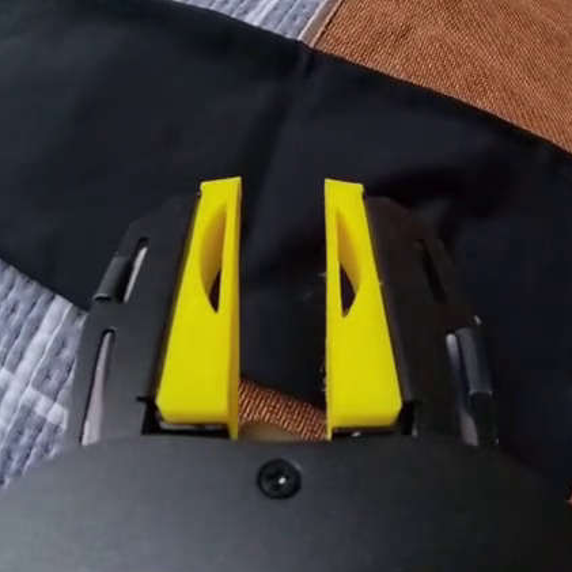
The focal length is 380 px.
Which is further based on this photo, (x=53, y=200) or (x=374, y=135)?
(x=374, y=135)

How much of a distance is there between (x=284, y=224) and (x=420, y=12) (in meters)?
0.506

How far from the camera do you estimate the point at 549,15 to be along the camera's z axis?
670mm

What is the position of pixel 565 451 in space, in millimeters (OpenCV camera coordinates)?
(467, 314, 540)

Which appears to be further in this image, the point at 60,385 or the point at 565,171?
the point at 565,171

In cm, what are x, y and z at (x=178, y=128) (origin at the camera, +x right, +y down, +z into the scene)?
(-13.4, -18.9, 43.2)

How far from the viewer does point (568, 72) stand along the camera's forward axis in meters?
0.659

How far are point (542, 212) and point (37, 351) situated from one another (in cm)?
75.7

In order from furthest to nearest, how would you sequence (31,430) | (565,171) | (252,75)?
(565,171)
(252,75)
(31,430)

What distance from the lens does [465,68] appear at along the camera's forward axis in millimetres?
571

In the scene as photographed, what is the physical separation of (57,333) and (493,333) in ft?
1.848

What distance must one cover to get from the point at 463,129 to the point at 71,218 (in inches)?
22.80

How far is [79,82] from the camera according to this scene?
0.399 metres

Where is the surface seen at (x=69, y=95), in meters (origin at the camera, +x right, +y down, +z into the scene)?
(-0.277, -0.225, 0.396)

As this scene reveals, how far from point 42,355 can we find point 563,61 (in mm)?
1138

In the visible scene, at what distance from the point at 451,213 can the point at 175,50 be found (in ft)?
1.485

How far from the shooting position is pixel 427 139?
0.516 m

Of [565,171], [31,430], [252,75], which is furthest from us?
[565,171]

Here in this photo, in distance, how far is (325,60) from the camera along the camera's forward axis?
1.599 ft

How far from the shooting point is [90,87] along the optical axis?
40.2 centimetres

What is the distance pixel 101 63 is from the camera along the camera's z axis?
1.332ft

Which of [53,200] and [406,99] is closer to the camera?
[53,200]

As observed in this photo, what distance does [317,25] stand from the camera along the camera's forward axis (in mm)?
501
